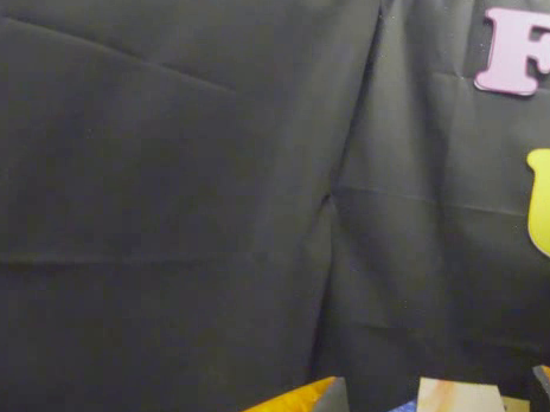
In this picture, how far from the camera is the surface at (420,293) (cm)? About 67.1 centimeters
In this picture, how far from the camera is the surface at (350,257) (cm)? About 78.0 centimeters
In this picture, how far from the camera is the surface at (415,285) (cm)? About 67.9 centimeters
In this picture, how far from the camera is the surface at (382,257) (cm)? About 73.1 centimeters
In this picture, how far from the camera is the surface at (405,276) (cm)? About 69.4 centimeters
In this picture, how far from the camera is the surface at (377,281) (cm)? About 73.5 centimeters
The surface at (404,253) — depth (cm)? About 69.9 centimeters
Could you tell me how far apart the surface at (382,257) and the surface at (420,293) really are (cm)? About 11.2 centimeters
